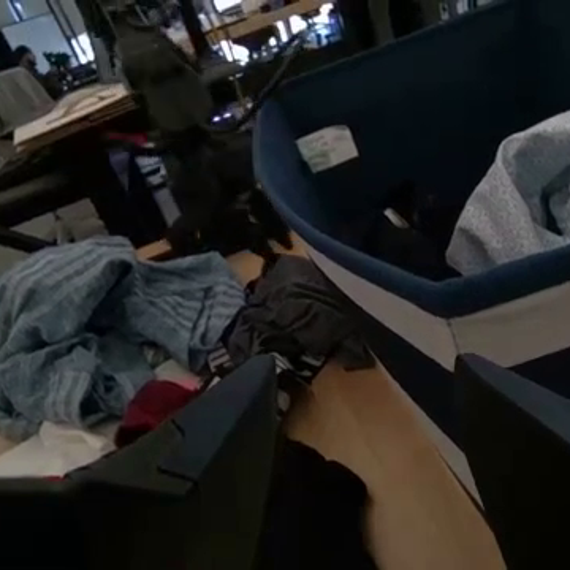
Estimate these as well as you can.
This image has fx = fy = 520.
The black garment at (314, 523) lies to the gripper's left.
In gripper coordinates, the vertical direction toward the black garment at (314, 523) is down.
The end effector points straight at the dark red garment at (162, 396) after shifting 6.0 in left and 8.1 in down.
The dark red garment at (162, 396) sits 18.8 in from the camera.
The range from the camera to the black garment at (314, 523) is 13.1 in.
